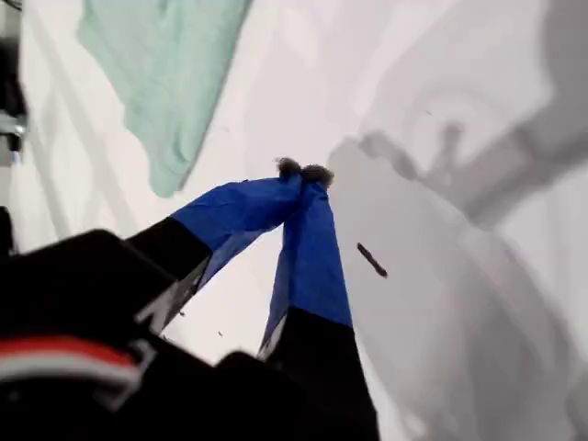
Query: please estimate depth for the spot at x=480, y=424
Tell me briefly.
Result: About 6.4 in.
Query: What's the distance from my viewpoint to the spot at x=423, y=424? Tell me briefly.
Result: Estimated at 7.1 in.
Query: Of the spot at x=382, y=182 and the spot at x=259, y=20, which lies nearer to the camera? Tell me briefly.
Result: The spot at x=382, y=182, I think.
